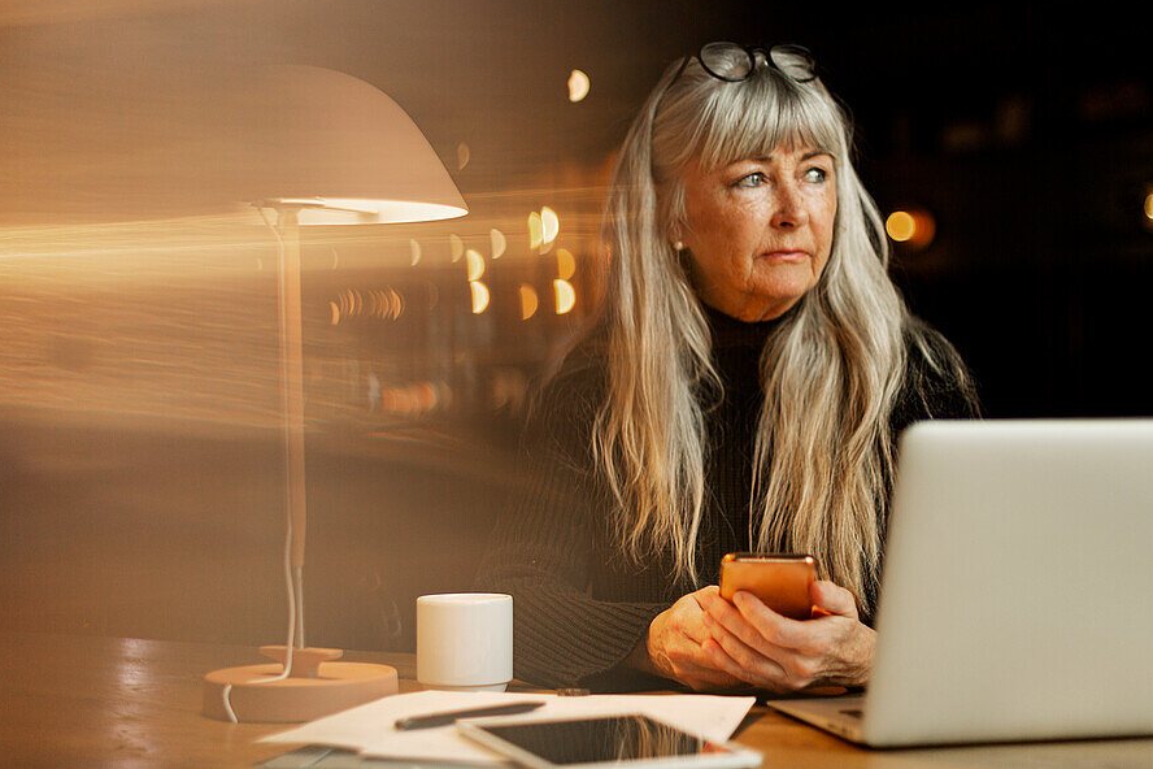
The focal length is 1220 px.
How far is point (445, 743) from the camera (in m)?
0.949
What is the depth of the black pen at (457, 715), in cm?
94.1
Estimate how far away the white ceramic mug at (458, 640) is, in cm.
115.6
